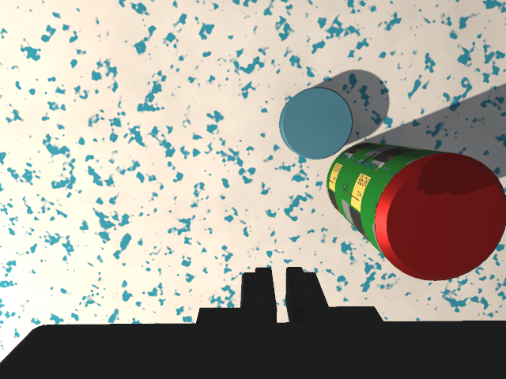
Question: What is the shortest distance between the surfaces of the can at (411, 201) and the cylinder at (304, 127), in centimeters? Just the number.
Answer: 0.6

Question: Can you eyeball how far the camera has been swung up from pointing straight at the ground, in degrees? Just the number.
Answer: 10

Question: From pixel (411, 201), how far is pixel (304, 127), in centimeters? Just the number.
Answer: 11.1

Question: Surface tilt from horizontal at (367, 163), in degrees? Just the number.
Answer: 90

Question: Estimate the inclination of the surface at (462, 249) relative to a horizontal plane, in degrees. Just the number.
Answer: 0

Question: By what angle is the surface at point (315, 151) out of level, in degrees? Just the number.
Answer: 0

